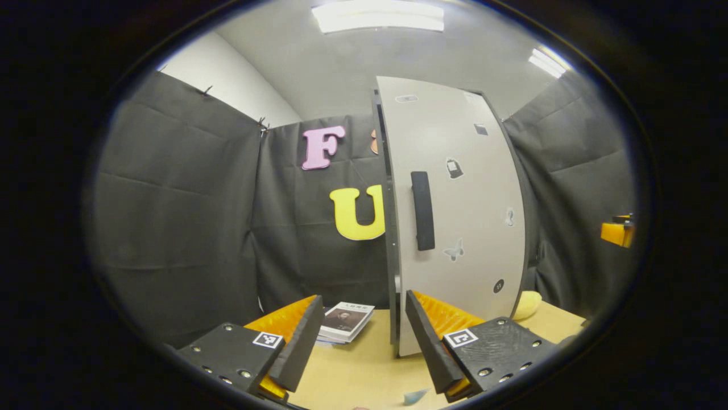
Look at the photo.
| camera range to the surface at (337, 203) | 100 cm. |
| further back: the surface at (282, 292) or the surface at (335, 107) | The surface at (335, 107). |
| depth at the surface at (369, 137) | 108 cm. |
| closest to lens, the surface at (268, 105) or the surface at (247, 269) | The surface at (247, 269). |
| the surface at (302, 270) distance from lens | 95 cm. |
